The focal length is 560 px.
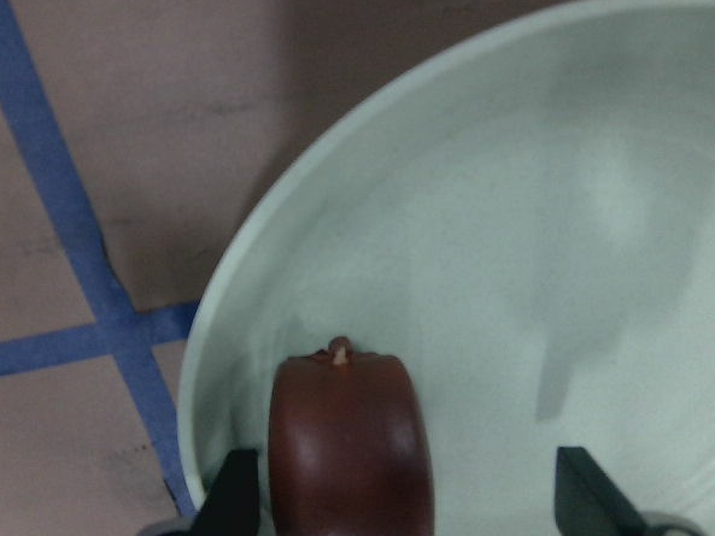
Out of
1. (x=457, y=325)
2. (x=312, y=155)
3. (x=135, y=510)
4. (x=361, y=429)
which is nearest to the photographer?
(x=312, y=155)

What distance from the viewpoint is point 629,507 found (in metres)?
0.12

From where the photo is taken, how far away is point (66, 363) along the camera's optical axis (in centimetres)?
14.7

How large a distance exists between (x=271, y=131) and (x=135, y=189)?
0.03 meters

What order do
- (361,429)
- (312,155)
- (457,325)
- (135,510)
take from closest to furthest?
(312,155), (361,429), (457,325), (135,510)

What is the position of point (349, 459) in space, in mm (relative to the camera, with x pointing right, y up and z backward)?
(-2, -42, -122)

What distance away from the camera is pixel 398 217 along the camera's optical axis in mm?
133

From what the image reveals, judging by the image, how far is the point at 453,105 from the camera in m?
0.11

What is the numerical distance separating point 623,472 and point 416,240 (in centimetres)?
11.5

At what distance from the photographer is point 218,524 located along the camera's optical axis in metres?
0.11

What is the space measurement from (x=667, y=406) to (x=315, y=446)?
11.7 cm

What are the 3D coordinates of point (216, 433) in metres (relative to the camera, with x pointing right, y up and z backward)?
(-0.034, -0.040, -0.136)

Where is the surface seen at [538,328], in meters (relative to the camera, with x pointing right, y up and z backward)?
(0.050, -0.017, -0.153)

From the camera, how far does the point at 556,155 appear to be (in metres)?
0.13

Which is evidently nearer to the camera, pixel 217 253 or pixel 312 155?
pixel 312 155

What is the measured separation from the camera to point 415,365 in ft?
0.51

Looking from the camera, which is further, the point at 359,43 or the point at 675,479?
the point at 675,479

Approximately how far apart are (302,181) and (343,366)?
5.0cm

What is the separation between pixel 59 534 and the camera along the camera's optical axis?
0.17m

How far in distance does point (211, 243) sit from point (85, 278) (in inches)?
1.27

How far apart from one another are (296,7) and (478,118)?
44 millimetres

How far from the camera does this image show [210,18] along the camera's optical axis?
11.3cm

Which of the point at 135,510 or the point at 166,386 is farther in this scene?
the point at 135,510
